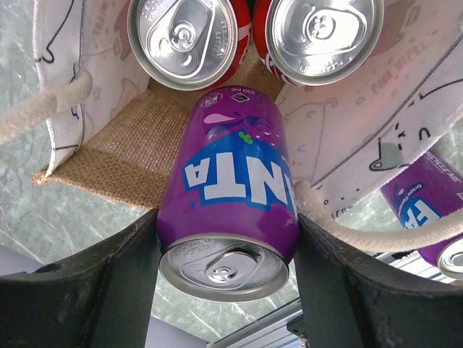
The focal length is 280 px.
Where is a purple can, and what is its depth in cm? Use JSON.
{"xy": [227, 226], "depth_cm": 10.4}
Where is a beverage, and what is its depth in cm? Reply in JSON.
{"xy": [190, 43], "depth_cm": 13.8}
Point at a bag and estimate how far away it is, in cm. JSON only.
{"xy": [356, 130], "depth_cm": 17.1}
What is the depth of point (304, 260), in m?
0.118
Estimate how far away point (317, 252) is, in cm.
10.1
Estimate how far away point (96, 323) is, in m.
0.075
